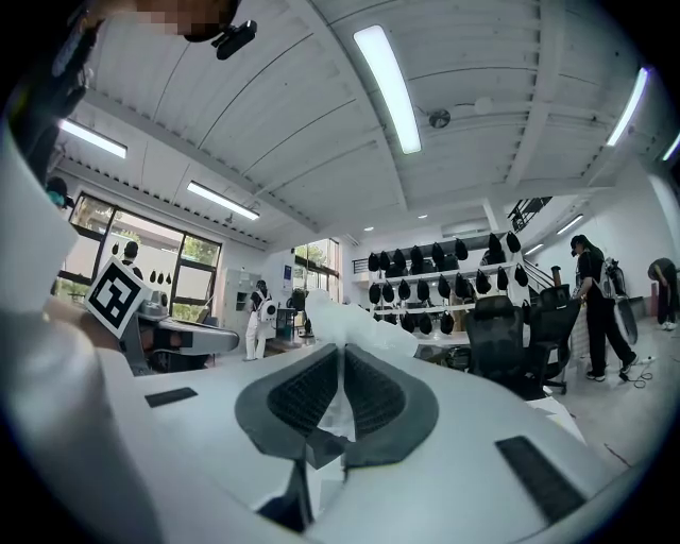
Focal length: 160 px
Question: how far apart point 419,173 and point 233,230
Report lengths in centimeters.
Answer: I get 404.6cm.

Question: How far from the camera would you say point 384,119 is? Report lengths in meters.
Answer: Depth: 1.267m.

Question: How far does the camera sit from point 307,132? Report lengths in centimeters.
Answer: 143.5cm, roughly.

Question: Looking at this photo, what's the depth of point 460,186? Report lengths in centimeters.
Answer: It's roughly 209.6cm from the lens.

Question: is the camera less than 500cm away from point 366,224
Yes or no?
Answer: Yes

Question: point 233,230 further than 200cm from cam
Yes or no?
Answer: Yes

